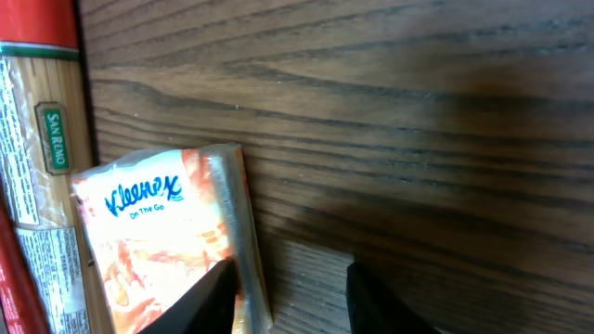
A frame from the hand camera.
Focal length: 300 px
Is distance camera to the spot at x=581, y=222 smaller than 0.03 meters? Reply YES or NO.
NO

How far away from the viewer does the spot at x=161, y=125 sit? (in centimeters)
12.8

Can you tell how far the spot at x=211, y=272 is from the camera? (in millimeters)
82

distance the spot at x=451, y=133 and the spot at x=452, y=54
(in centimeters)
1.9

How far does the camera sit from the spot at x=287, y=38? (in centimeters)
9.3

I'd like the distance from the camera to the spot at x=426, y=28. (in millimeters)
75

